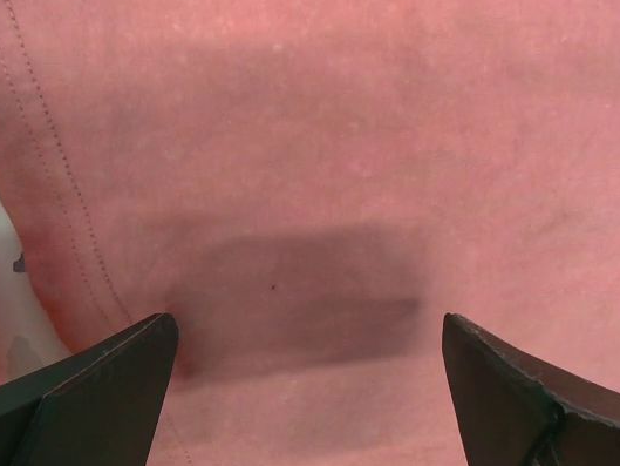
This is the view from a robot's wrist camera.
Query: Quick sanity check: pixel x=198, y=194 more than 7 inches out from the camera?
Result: Nope.
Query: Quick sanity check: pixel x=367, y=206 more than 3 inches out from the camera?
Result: Yep.
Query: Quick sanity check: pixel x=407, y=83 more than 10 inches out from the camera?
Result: Nope.
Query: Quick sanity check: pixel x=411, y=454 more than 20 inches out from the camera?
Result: Nope.
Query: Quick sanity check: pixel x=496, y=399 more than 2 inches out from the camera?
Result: Yep.
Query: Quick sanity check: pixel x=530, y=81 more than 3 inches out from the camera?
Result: Yep.
